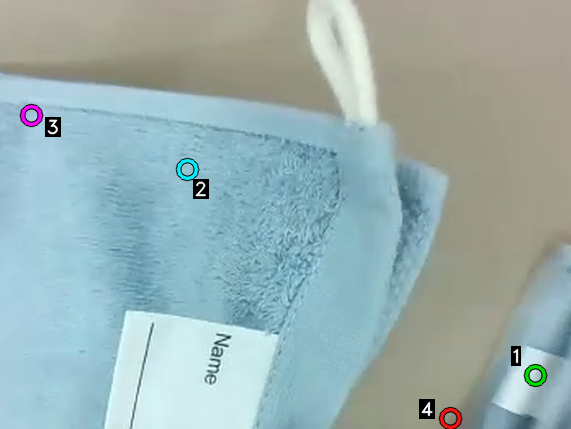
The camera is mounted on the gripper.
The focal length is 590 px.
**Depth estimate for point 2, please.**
Point 2 sits about 172 mm away.

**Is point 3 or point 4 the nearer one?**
point 3

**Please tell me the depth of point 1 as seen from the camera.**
Its depth is about 248 mm.

